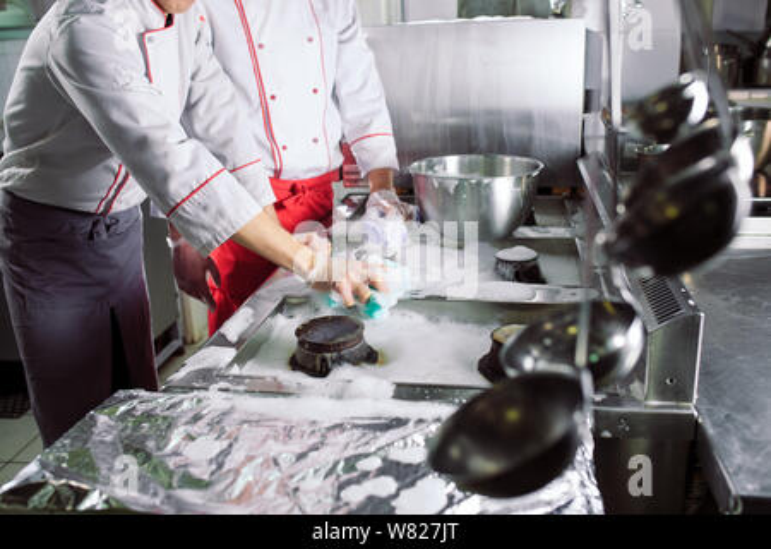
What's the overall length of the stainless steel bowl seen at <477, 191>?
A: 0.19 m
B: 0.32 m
B: 0.32 m
